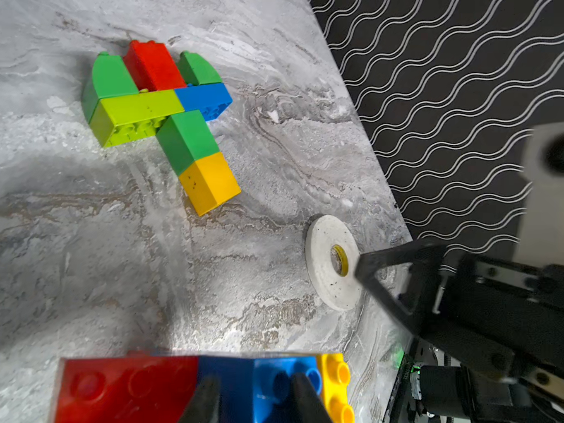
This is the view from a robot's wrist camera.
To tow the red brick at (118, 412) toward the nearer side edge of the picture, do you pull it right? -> No.
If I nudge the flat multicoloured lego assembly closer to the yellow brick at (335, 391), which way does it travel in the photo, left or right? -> Right.
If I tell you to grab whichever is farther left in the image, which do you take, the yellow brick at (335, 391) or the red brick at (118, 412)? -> The red brick.
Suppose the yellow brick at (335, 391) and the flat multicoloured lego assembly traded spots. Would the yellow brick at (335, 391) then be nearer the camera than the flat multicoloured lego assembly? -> No.
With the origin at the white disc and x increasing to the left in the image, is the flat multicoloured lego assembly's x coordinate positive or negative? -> Positive.
